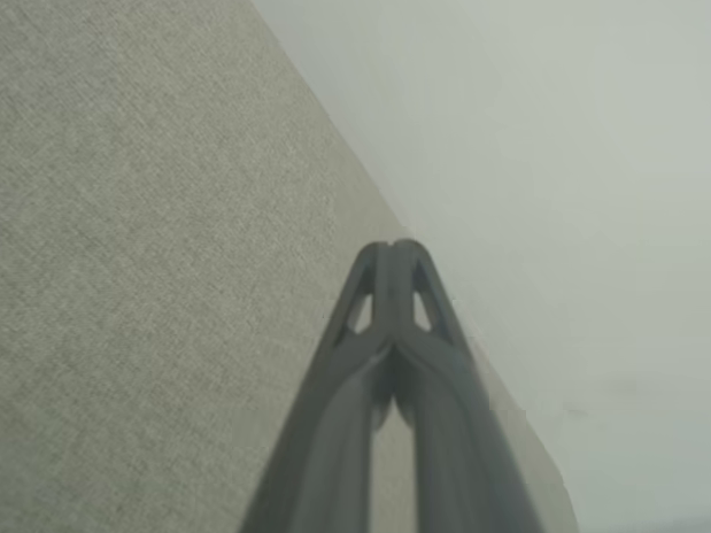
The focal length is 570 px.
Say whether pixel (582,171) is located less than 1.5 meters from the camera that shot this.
Yes.
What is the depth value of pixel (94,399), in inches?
7.3 inches.
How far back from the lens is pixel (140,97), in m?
0.244 meters.
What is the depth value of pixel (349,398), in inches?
2.9 inches.
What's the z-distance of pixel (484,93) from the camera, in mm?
584 millimeters.
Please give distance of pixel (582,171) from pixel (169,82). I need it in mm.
507 millimeters.
